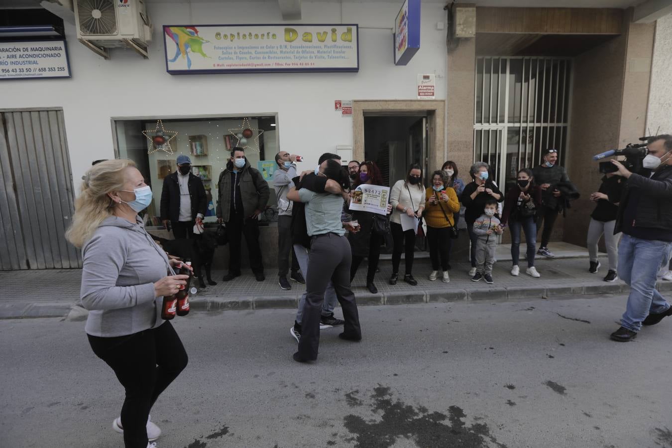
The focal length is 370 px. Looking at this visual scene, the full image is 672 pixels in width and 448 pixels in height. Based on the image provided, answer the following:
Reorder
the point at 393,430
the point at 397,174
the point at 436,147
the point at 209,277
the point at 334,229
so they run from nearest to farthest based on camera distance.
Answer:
the point at 393,430 → the point at 334,229 → the point at 209,277 → the point at 436,147 → the point at 397,174

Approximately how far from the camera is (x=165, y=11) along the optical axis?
6.35m

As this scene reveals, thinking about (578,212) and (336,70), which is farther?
(578,212)

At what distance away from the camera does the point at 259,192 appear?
20.3 feet

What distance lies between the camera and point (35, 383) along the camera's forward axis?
3.30 meters

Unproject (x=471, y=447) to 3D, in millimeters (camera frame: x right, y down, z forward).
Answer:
(884, 1458, 2391)

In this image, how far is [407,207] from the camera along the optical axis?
5.61m

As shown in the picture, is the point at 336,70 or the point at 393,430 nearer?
the point at 393,430

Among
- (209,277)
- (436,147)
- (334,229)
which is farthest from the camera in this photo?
(436,147)

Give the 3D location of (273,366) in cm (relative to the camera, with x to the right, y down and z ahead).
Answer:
(-60, 135, 348)

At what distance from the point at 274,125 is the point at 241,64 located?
1.15m

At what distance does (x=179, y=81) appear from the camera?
6.49 metres

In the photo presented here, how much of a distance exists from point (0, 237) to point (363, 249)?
22.8 feet

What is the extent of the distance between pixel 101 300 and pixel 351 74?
589 cm

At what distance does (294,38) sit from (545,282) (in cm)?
581

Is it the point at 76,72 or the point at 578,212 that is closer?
the point at 76,72

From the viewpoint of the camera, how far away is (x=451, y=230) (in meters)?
5.88

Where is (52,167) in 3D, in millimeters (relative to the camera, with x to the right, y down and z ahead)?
(-5212, -1048, 6746)

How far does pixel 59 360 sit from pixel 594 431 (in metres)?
4.72

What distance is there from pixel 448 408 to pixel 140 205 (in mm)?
2589

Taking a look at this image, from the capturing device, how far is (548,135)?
8.13 meters

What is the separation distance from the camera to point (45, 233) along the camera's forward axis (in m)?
6.93

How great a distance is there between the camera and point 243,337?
4195 mm
